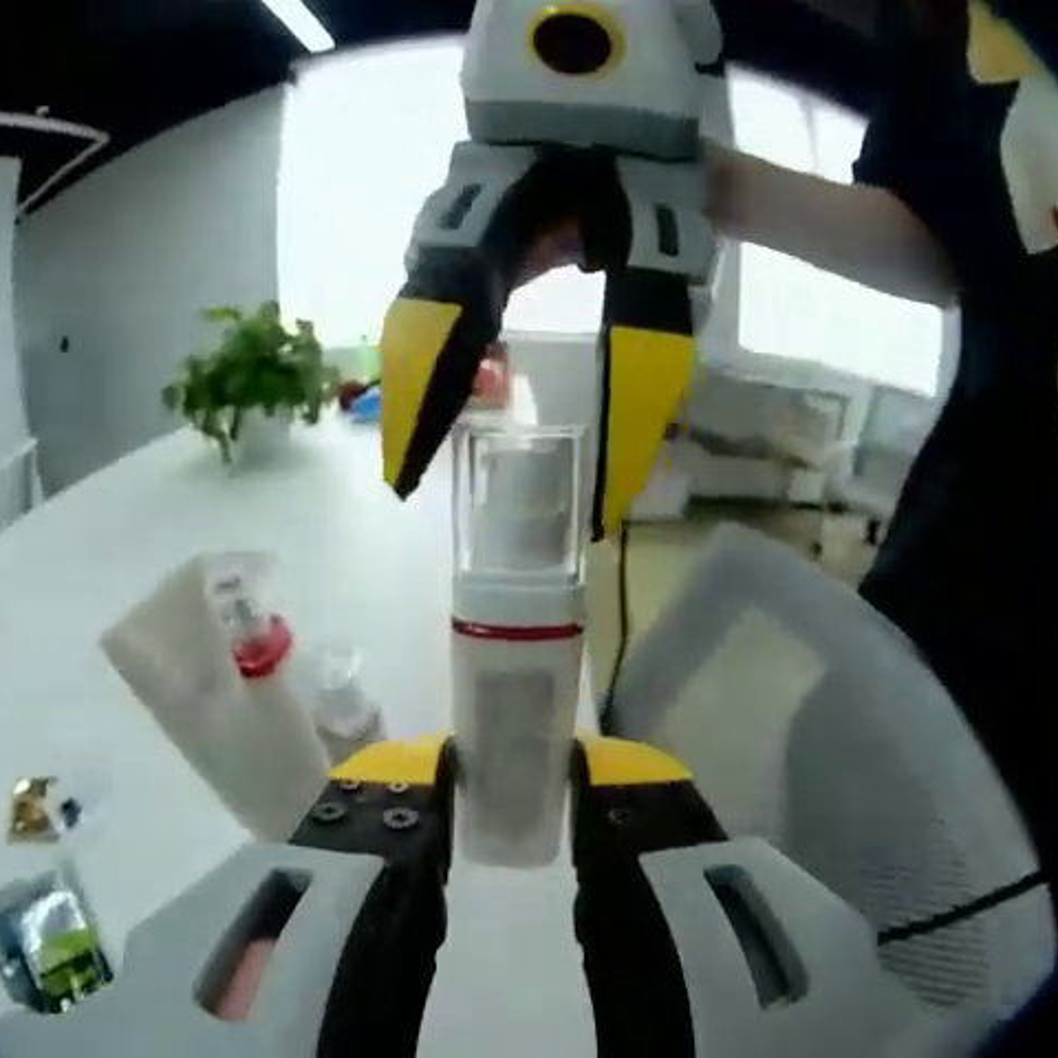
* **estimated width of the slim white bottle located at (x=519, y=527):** 27 millimetres
